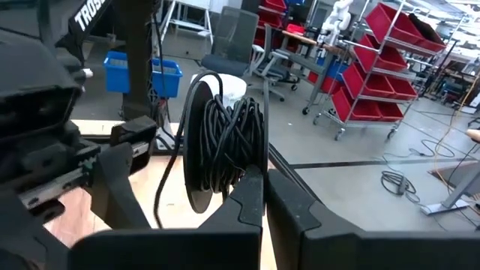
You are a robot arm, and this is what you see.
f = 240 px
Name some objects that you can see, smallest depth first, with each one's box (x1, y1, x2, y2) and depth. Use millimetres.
- coiled black cable: [154, 71, 268, 229], 122 mm
- red storage bin: [366, 3, 423, 44], 2621 mm
- red storage bin: [409, 14, 446, 52], 2820 mm
- red storage bin: [354, 34, 407, 71], 2834 mm
- gray office chair: [201, 6, 259, 77], 2934 mm
- red storage bin: [343, 62, 395, 98], 2935 mm
- metal wire shelving cart: [314, 0, 445, 140], 2984 mm
- red storage bin: [332, 87, 381, 122], 3086 mm
- red storage bin: [387, 77, 417, 100], 3245 mm
- blue plastic bin: [317, 58, 349, 82], 3321 mm
- red storage bin: [377, 102, 404, 122], 3353 mm
- red storage bin: [308, 71, 344, 94], 3378 mm
- gray office chair: [254, 24, 297, 101], 3578 mm
- red storage bin: [257, 10, 282, 28], 4413 mm

